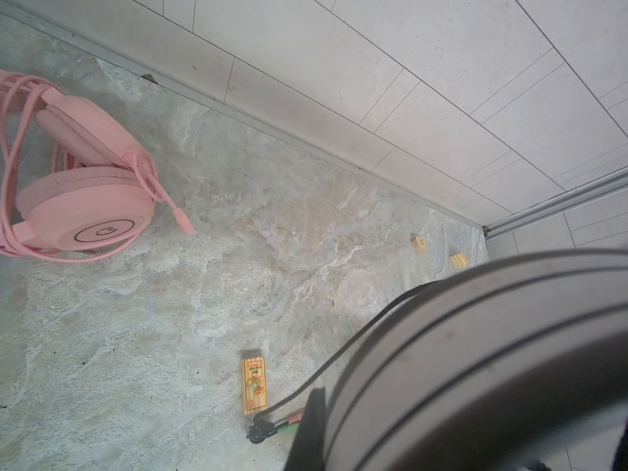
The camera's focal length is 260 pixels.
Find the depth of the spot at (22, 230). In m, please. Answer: about 0.249 metres
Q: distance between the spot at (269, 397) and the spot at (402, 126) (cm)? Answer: about 49.4 centimetres
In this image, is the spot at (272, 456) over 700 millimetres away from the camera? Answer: nope
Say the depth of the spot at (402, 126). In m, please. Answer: about 0.518 metres
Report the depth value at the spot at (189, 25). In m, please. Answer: about 0.398 metres
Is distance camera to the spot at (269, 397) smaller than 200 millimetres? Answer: nope
